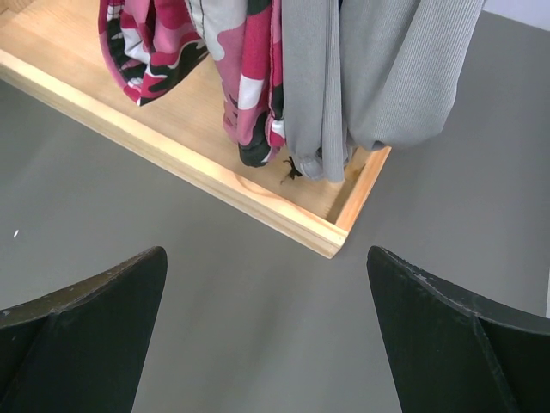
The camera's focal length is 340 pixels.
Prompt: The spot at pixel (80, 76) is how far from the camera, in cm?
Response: About 43.2 centimeters from the camera.

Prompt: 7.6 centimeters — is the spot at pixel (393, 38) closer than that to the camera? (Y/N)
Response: N.

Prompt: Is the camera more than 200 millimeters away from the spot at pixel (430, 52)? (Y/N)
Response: N.

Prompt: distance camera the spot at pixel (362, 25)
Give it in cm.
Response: Approximately 16.1 centimeters.

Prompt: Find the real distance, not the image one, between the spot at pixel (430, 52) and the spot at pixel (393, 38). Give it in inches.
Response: Approximately 0.8 inches.

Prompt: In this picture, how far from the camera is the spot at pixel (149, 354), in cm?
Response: I'd estimate 31.9 centimeters.

